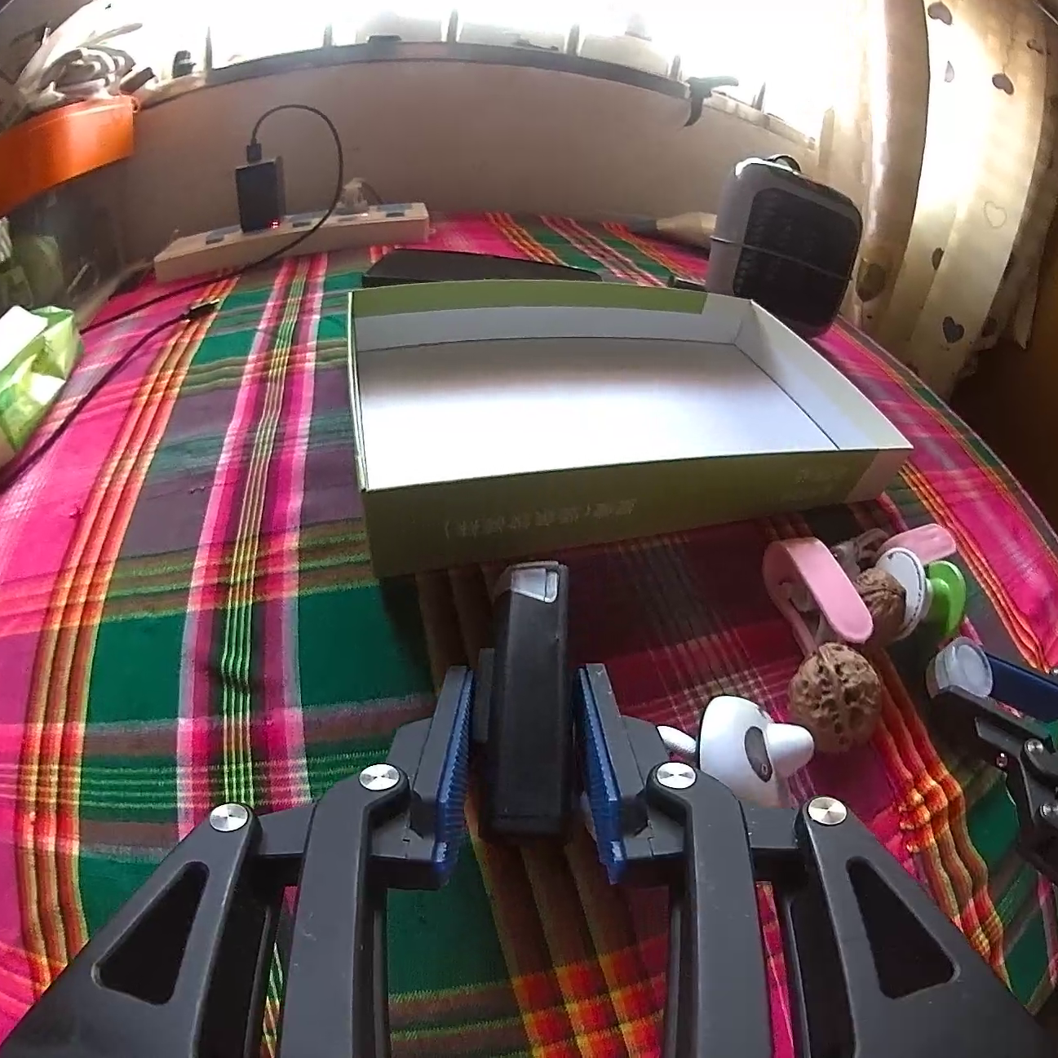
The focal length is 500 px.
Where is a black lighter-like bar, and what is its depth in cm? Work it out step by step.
Position in the image: (528, 683)
Opposite edges: (490, 699), (572, 699)
Span in pixels = 572 - 490 = 82 px
True span ≈ 1.7 cm
Depth = focal length × true span / span in pixels = 500 × 1.7 / 82 = 10.4 cm
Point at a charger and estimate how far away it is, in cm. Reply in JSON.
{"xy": [259, 195], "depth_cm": 30.8}
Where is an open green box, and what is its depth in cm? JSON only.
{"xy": [605, 496], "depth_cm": 14.6}
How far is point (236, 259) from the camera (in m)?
0.33
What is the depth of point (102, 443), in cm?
17.6
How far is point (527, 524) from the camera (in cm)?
14.6
